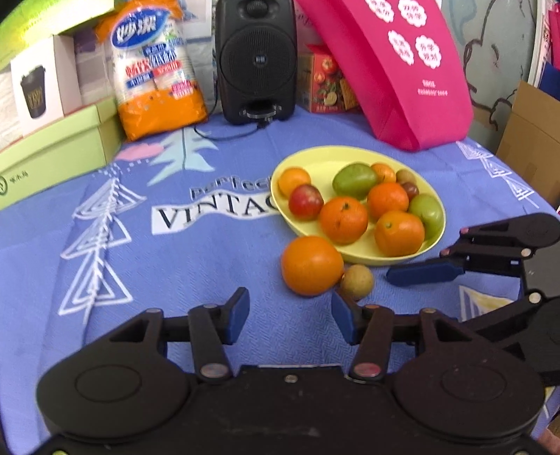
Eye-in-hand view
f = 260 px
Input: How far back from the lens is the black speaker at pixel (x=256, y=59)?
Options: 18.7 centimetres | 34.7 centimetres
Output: 34.7 centimetres
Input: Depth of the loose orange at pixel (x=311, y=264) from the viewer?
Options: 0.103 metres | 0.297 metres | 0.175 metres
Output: 0.175 metres
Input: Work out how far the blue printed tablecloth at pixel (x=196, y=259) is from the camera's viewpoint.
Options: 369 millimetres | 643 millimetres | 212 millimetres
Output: 212 millimetres
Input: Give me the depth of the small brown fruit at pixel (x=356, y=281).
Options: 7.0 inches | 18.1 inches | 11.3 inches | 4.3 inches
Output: 7.0 inches
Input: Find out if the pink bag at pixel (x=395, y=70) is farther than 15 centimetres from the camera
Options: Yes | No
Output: Yes
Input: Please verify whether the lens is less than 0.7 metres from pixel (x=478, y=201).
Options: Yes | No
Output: Yes
